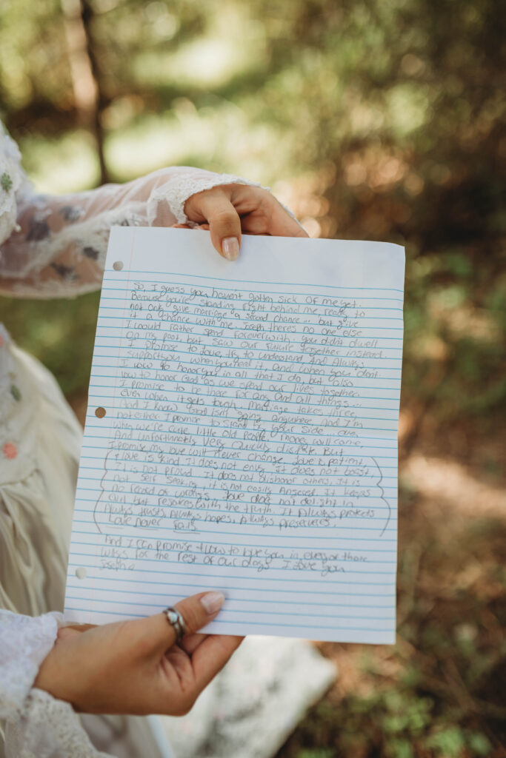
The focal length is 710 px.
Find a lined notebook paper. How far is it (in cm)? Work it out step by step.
Position in the image: (244, 436)
Edge pixels: (232, 633), (253, 239)
Size in the image = sqrt((253 - 232)**2 + (633 - 239)**2) = 395 px
Physical size ~ 27.3 cm
Distance = focal length * physical size / size in the image = 710 * 27.3 / 395 = 49.1 cm
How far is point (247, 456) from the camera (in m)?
0.48
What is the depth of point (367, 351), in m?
0.50
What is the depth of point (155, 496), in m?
0.48
